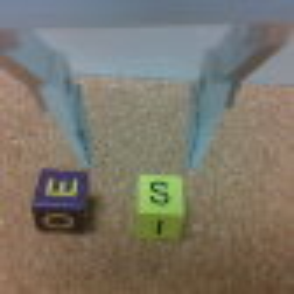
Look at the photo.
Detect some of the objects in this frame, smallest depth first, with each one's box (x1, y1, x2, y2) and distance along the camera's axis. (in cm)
1. purple letter cube: [32, 168, 88, 231], 25.9 cm
2. lime green letter cube: [136, 175, 186, 238], 26.8 cm

